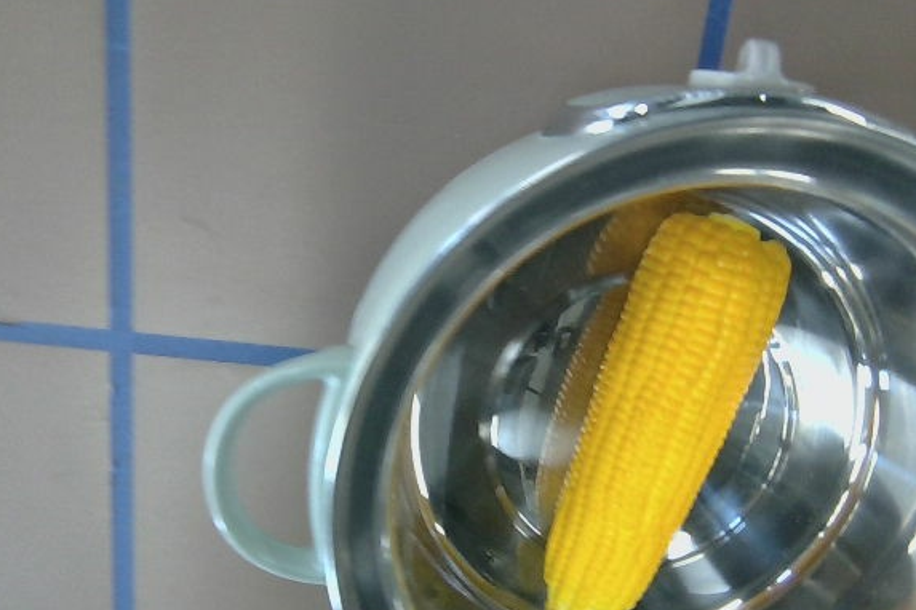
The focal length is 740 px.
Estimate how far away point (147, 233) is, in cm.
30.6
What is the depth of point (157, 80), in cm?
29.0
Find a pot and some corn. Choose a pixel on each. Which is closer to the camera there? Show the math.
Pot: pixel (836, 516), depth ~ 29.7 cm
Corn: pixel (708, 288), depth ~ 23.3 cm
Comparison: 23.3 < 29.7
Closer: corn
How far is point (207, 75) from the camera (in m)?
0.29
